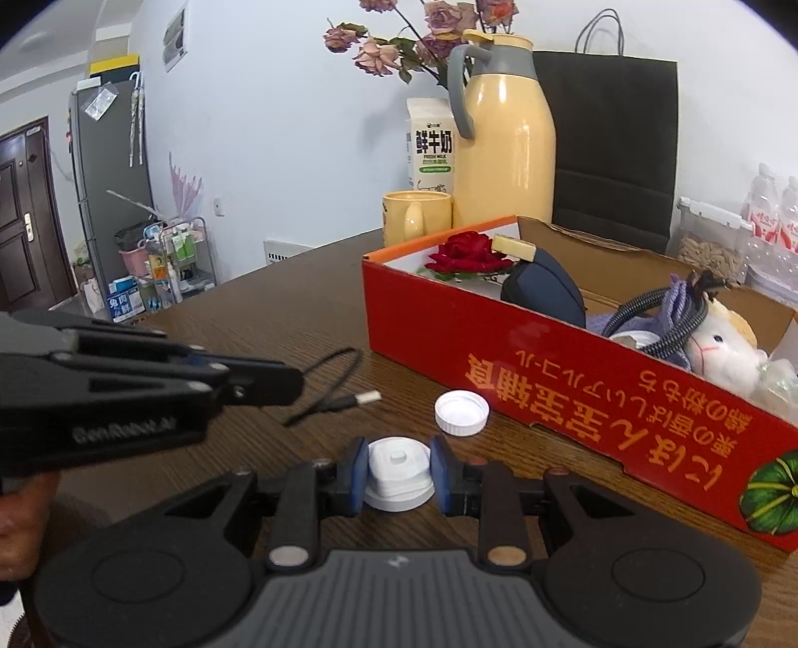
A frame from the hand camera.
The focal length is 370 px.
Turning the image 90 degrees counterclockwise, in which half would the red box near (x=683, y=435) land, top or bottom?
top
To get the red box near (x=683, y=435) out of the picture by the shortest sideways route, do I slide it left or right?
right
